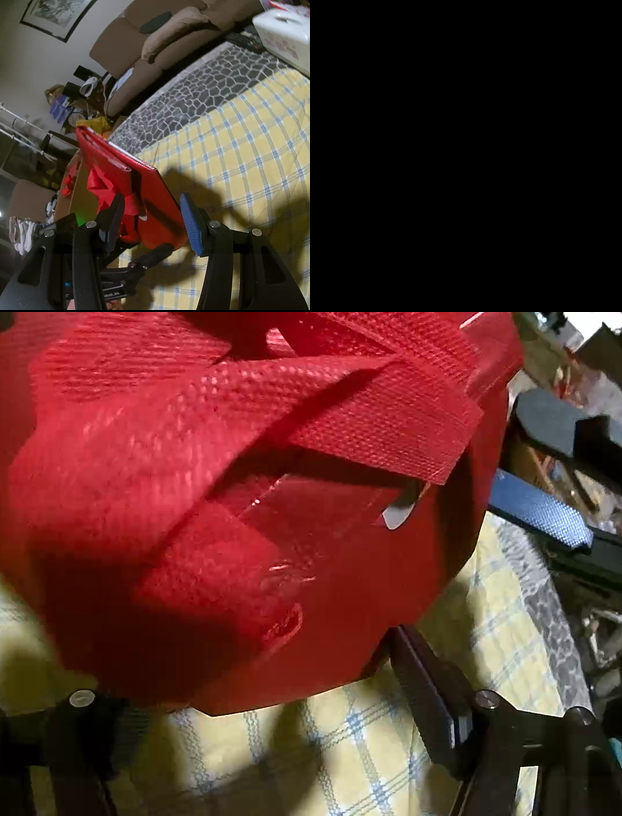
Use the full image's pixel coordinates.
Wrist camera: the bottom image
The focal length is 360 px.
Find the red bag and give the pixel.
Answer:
(195, 439)

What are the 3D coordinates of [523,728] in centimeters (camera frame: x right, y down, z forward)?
(5.1, 4.0, 6.8)

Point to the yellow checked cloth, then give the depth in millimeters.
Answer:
(345, 815), 153 millimeters

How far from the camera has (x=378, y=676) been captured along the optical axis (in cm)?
20.1

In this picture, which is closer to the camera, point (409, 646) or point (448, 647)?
point (409, 646)

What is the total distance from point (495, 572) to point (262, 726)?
0.281m

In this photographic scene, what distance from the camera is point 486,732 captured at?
0.227 ft

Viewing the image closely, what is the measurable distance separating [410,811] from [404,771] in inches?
1.14

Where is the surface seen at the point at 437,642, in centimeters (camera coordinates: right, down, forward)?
(9.0, 5.7, 23.9)

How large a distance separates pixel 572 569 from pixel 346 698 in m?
0.136

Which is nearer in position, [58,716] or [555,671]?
[58,716]

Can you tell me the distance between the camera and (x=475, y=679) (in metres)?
0.246

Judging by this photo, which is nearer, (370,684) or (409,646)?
(409,646)

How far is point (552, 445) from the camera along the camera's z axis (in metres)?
0.076

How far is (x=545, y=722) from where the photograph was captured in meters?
0.070

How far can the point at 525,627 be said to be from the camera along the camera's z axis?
0.320m

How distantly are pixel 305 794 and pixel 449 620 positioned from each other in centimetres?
16.8

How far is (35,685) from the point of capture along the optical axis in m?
0.107

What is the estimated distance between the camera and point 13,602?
0.113 m
